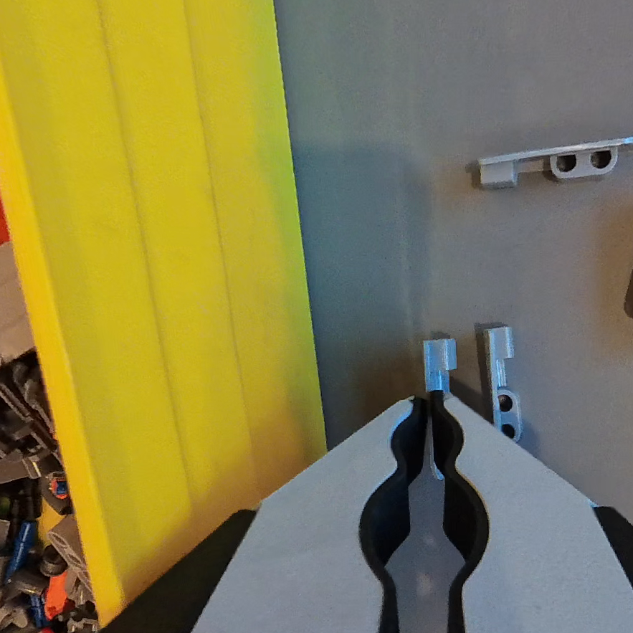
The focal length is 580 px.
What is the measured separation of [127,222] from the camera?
101 millimetres

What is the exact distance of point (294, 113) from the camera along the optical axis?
0.180m

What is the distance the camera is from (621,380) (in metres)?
0.140

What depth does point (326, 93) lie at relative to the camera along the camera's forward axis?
17.6cm

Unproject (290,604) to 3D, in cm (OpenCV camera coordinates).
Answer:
(-0.3, 4.0, 7.4)

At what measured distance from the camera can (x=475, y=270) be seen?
0.518 ft

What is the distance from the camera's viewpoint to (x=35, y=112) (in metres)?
0.086

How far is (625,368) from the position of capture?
0.140m

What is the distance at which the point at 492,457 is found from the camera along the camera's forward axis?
10.0 centimetres

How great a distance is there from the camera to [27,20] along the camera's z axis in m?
0.089
